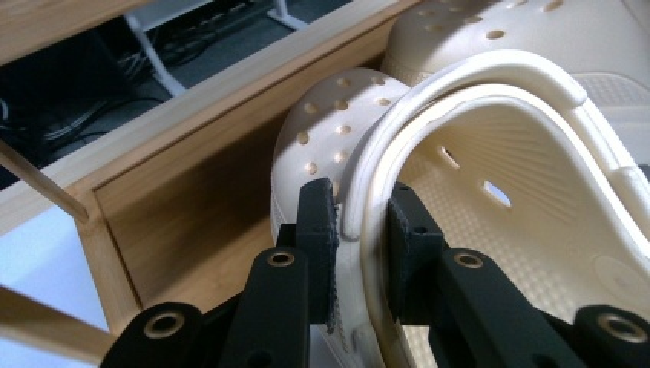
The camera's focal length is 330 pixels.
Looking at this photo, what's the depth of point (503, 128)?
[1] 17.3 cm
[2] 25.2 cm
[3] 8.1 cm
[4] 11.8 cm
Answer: 4
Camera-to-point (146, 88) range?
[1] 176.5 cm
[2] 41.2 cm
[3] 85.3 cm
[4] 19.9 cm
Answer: 1
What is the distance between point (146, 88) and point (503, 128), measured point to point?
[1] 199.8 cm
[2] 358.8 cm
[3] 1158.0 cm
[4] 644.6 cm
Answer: 1
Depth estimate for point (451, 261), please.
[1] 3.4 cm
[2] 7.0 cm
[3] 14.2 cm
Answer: 2
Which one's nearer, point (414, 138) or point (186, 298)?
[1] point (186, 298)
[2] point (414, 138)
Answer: 2
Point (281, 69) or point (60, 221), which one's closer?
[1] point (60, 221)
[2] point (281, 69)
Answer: 1
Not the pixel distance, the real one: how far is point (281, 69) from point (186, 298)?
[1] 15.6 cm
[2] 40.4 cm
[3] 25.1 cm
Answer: 3
